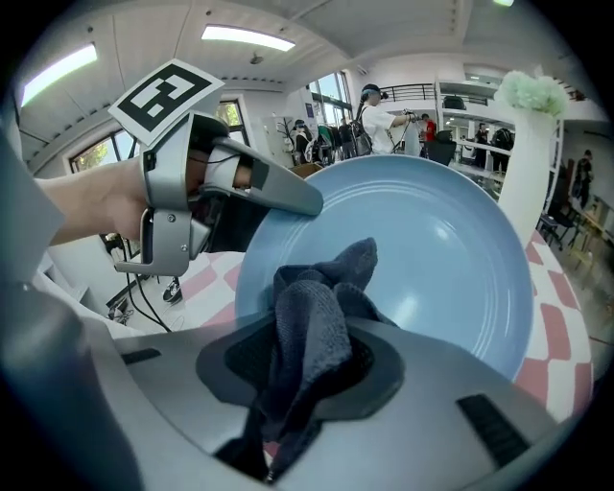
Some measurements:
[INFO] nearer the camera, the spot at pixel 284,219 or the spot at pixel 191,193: The spot at pixel 191,193.
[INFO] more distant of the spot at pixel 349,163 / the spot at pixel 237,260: The spot at pixel 237,260.
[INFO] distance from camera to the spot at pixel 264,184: 0.096 m.
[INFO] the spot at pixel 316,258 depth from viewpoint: 0.146 m.
